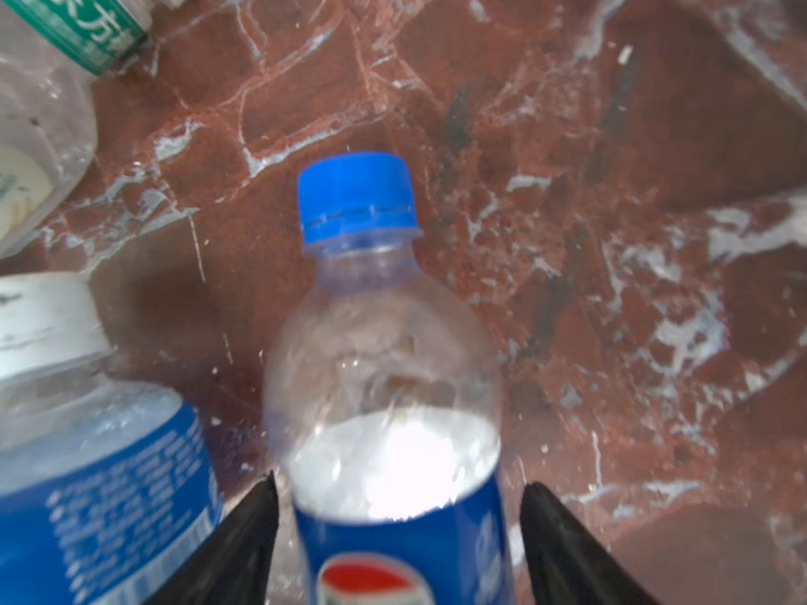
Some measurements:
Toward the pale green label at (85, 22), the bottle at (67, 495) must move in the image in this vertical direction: up.
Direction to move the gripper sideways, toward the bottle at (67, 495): left.
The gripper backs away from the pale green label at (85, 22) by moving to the right.
